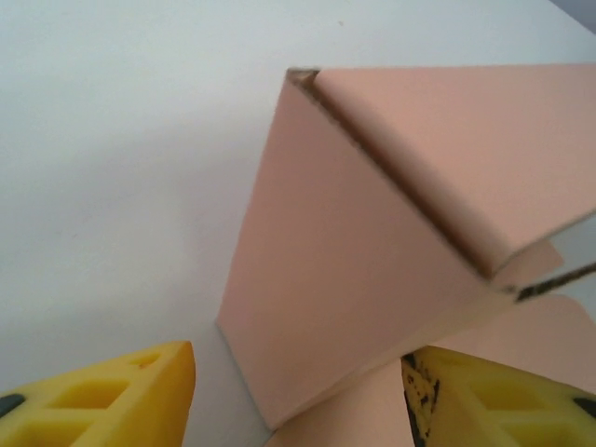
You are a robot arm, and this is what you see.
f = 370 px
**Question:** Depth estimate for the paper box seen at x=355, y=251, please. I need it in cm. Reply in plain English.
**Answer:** Along the camera's viewing axis, the paper box seen at x=355, y=251 is 6.0 centimeters out.

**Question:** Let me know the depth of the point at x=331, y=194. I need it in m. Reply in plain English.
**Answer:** The point at x=331, y=194 has a depth from the camera of 0.060 meters.

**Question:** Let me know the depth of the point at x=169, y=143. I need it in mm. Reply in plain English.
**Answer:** The point at x=169, y=143 has a depth from the camera of 163 millimeters.

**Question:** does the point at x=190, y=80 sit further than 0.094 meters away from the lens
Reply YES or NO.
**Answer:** YES.

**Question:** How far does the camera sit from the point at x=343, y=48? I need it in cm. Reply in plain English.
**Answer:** The distance from the camera to the point at x=343, y=48 is 25.0 centimeters.

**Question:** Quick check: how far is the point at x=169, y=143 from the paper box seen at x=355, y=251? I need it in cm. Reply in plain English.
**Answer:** The actual distance between the point at x=169, y=143 and the paper box seen at x=355, y=251 is close to 12.9 centimeters.

